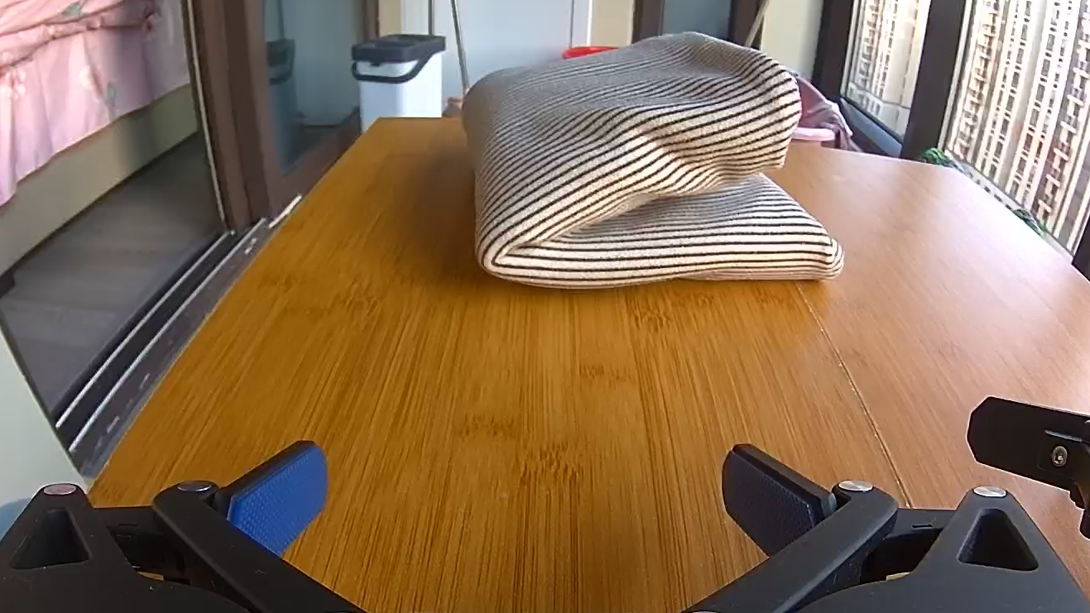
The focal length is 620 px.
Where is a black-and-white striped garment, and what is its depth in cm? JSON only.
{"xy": [619, 165], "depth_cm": 23.0}
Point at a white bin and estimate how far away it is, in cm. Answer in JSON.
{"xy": [398, 71], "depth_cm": 140.7}
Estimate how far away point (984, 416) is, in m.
0.130
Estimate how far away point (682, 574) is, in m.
0.150
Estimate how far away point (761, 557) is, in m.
0.152
